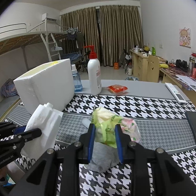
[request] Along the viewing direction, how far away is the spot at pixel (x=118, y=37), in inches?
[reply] 118.5 inches.
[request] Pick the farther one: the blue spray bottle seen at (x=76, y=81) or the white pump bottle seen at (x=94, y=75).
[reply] The blue spray bottle.
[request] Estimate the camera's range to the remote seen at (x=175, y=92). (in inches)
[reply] 12.6 inches.
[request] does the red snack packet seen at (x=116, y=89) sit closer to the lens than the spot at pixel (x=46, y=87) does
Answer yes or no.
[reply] No.
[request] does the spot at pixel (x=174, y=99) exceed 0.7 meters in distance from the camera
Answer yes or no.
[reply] No.
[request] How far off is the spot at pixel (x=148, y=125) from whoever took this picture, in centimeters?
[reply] 22.8 centimeters.
